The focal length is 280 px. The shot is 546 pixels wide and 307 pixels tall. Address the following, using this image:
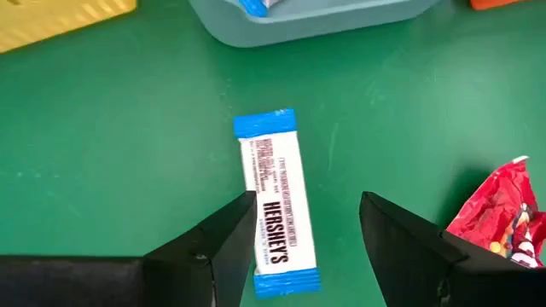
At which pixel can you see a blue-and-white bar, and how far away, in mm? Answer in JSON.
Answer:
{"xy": [277, 200], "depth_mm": 141}

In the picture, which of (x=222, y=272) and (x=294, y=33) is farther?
(x=294, y=33)

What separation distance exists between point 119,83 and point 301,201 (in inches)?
4.51

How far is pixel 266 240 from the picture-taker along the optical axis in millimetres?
139

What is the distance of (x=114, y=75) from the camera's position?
0.15m

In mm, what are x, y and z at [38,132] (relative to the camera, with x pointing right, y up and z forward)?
(-122, 12, 140)

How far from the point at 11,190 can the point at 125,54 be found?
90 mm

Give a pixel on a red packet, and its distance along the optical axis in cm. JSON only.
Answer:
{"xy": [503, 217], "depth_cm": 14.3}

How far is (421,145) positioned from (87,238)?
185mm

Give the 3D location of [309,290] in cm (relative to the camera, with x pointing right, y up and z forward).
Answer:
(1.7, -6.9, 14.1)

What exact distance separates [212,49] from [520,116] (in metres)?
0.18

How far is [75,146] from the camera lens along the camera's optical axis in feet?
0.46

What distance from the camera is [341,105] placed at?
15.5cm

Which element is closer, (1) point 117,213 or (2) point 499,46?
(1) point 117,213

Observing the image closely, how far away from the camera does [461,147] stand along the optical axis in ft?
0.52

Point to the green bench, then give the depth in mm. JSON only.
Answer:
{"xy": [128, 153], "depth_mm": 143}

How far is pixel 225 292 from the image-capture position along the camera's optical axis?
0.07 meters

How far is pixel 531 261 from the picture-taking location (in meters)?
0.14

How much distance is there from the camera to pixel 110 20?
0.487 feet
